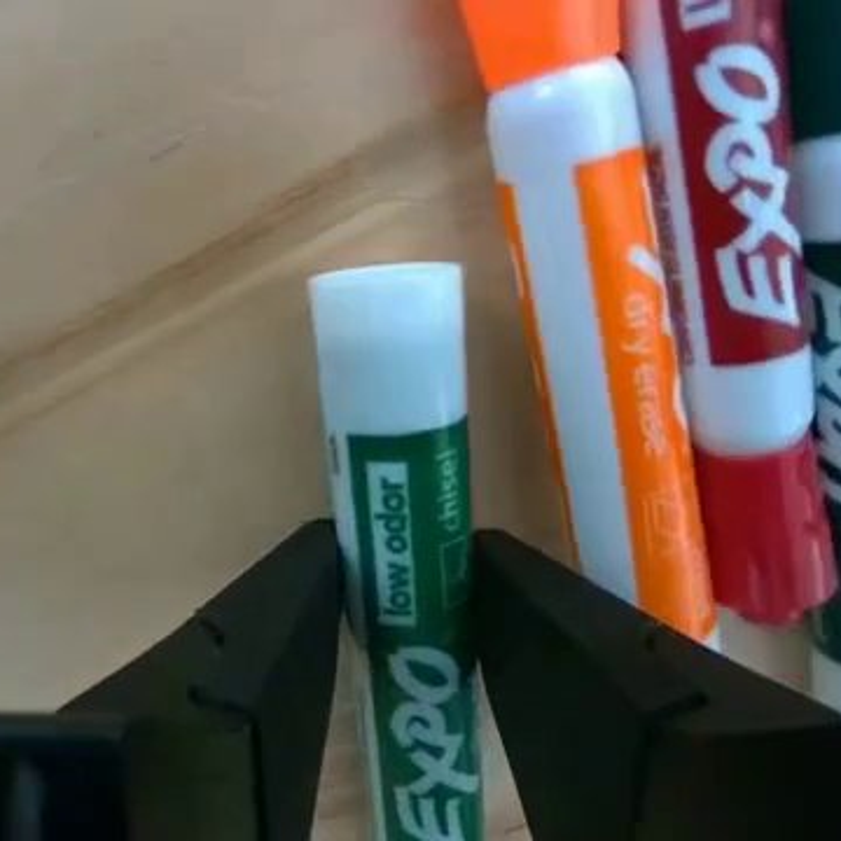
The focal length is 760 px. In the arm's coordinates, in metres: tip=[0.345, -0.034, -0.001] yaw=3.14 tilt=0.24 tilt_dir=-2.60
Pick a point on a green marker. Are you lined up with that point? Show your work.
Green marker: at (402, 561)
Going straight down, the gripper lands at: (394, 559)
Error right in the image ≈ -0.004 m
Error up in the image ≈ 0.008 m
Image right, in the arm's axes = (cos(yaw), sin(yaw)) = (cos(3.14), sin(3.14)) = (-1.000, 0.002)
Image up, in the arm's axes = (-sin(yaw), cos(yaw)) = (-0.002, -1.000)
Move = error right · image right + error up · image up = -0.004 · (-1.000, 0.002) + 0.008 · (-0.002, -1.000) = (0.004, -0.008) m
Goal = tip + move = (0.345, -0.034) + (0.004, -0.008) = (0.349, -0.042) m
Distance to move = √(0.004² + (-0.008)²) = 0.009 m
Lined up (within 0.02 m)? 0.009 < 0.02, so yes
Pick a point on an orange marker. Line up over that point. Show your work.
Orange marker: at (596, 351)
Going straight down, the gripper lands at: (394, 559)
Error right in the image ≈ 0.018 m
Error up in the image ≈ 0.032 m
Image right, in the arm's axes = (cos(yaw), sin(yaw)) = (cos(3.14), sin(3.14)) = (-1.000, 0.002)
Image up, in the arm's axes = (-sin(yaw), cos(yaw)) = (-0.002, -1.000)
Move = error right · image right + error up · image up = 0.018 · (-1.000, 0.002) + 0.032 · (-0.002, -1.000) = (-0.018, -0.032) m
Goal = tip + move = (0.345, -0.034) + (-0.018, -0.032) = (0.327, -0.066) m
Distance to move = √((-0.018)² + (-0.032)²) = 0.037 m
Lined up already (within 0.02 m)? 0.037 ≥ 0.02, so no
